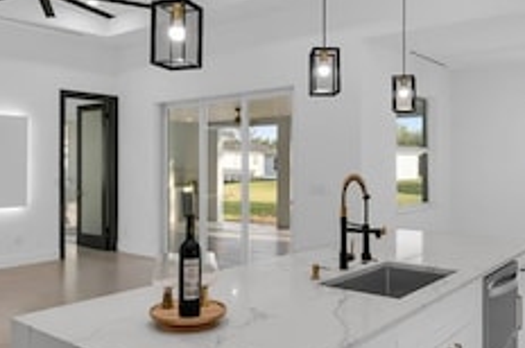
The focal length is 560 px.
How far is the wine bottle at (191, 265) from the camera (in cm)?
172.3
